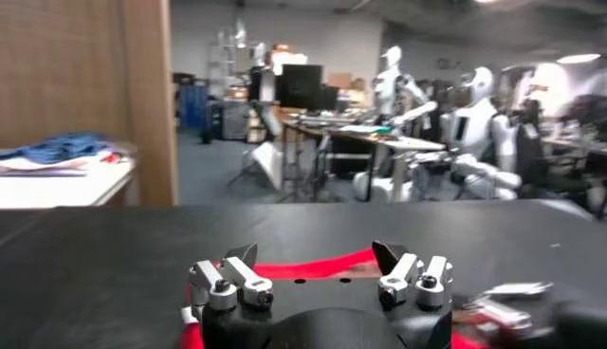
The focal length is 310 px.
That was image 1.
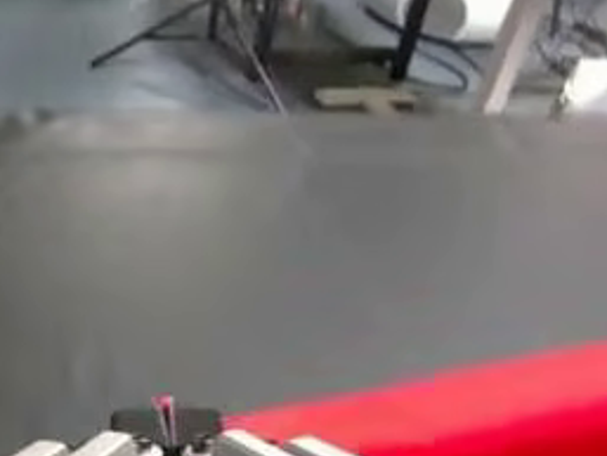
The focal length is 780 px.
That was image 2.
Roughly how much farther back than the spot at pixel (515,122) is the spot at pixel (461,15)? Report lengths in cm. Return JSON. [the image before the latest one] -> {"value_cm": 448.3}
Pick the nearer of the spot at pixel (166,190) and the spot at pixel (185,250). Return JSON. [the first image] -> {"value": "spot at pixel (185,250)"}
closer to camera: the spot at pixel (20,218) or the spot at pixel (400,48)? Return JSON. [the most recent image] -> {"value": "spot at pixel (20,218)"}
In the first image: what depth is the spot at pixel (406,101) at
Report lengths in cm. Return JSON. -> {"value_cm": 297.0}
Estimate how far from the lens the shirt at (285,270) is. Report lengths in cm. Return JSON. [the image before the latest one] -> {"value_cm": 43.8}
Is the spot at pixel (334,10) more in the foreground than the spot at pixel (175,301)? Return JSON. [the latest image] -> {"value": false}
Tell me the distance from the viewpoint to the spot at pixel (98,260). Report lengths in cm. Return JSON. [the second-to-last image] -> {"value_cm": 42.9}
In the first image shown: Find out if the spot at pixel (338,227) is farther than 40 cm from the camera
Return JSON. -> {"value": true}
